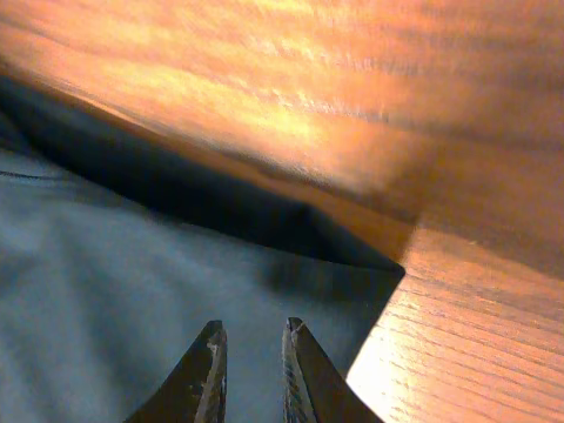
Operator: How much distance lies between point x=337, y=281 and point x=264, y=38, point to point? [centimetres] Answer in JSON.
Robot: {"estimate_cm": 8.8}
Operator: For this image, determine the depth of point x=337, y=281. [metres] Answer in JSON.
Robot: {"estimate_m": 0.135}
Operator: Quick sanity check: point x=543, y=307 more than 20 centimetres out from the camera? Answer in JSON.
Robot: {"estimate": false}
